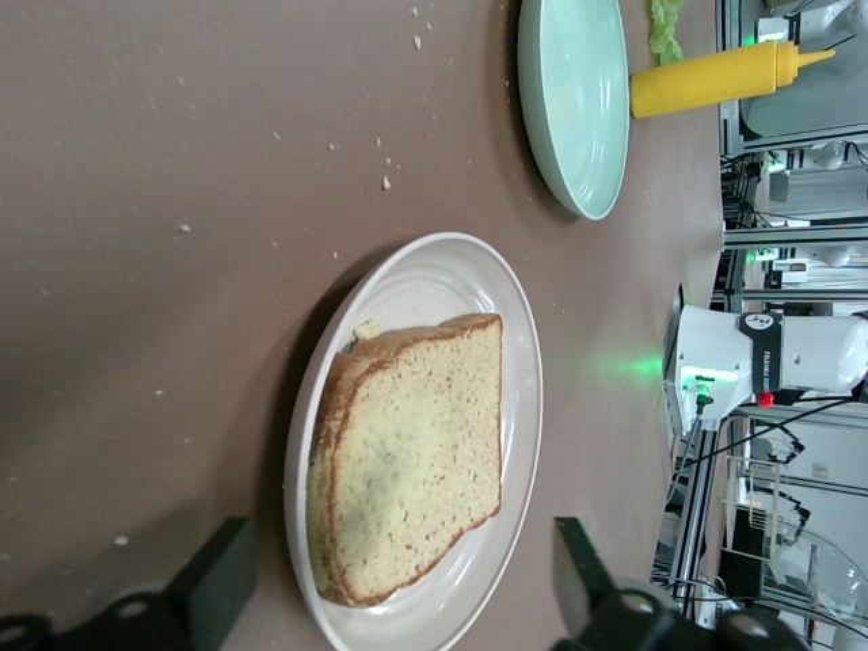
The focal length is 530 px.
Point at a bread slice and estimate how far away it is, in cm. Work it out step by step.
Location: (404, 455)
Opposite edges: (404, 330), (404, 585)
Size in the image = 585 − 330 = 255 px
True size ≈ 10.8 cm
Depth = focal length × true size / size in the image = 530 × 10.8 / 255 = 22.4 cm
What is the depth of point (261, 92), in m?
0.181
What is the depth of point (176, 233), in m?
0.158
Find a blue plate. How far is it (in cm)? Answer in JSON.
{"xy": [574, 80], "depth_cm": 41.3}
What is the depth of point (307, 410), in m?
0.172
